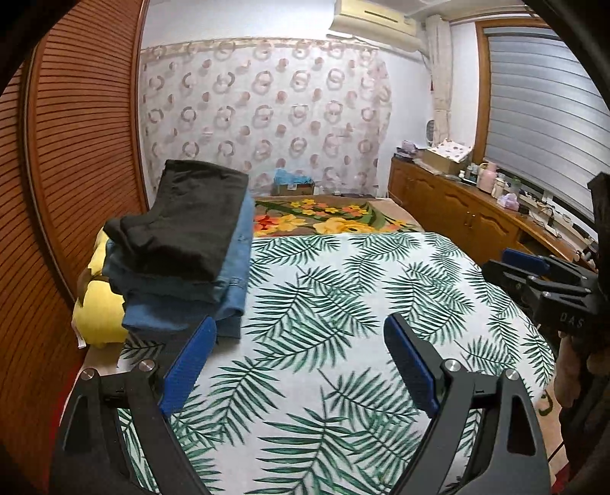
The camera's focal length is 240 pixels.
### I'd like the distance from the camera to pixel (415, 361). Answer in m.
0.075 m

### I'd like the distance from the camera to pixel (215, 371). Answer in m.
0.218 m

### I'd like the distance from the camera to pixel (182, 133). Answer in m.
1.595 m

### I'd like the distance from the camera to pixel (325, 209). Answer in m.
1.299 m

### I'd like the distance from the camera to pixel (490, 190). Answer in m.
1.207 m

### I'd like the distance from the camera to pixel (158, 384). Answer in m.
0.060 m

